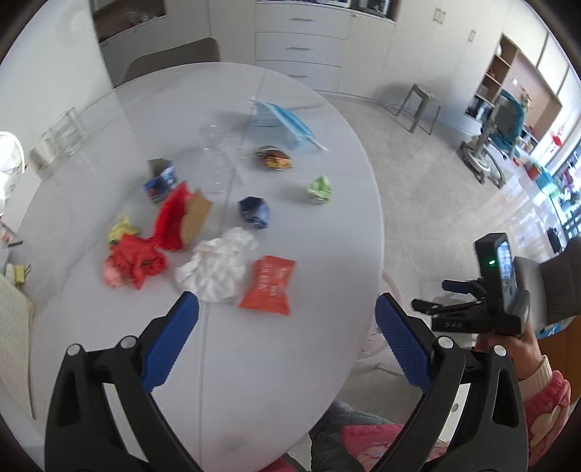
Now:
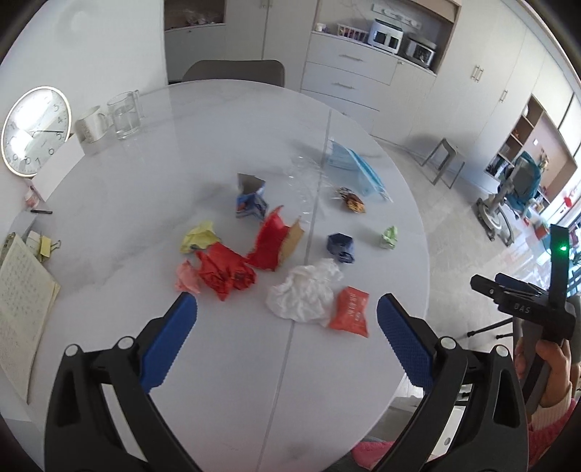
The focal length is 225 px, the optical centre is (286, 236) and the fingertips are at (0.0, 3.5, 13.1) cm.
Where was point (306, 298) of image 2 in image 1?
[215, 275]
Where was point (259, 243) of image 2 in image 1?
[160, 225]
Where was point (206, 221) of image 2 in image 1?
[125, 214]
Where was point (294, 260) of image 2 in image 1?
[205, 235]
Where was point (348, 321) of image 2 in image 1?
[261, 297]
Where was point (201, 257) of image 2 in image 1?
[112, 251]
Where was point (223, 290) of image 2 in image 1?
[134, 279]
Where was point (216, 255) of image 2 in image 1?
[127, 245]
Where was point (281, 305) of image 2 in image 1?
[191, 286]
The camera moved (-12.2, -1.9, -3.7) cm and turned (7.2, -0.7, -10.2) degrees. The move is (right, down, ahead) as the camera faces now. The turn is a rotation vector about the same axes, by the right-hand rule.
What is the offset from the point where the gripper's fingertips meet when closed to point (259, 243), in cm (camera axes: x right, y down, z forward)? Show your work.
Same point in image 1: (160, 225)
Lens distortion: too large to triangulate
Estimated depth ≈ 30.5 cm
Right of the camera = (x - centre x) * depth / focal length = (259 - 286) * 30.5 / 225 = -3.7 cm
Down from the camera = (y - centre y) * depth / focal length = (243 - 236) * 30.5 / 225 = 0.9 cm
From the fingertips = (right, down, depth) - fingertips = (-3.7, 0.9, 30.5) - (0.0, 3.5, 13.1) = (-3.7, -2.6, 17.4) cm
If I closed now, would that point be between the fingertips? no
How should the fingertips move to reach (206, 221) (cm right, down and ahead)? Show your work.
Same point in image 1: (125, 214)
Lens distortion: too large to triangulate
Estimated depth ≈ 33.6 cm
Right of the camera ≈ -12.6 cm
Down from the camera ≈ -2.5 cm
From the fingertips = (right, down, depth) - fingertips = (-12.6, -2.5, 33.6) - (0.0, 3.5, 13.1) = (-12.6, -6.0, 20.5) cm
If I closed now, would that point be between the fingertips? no
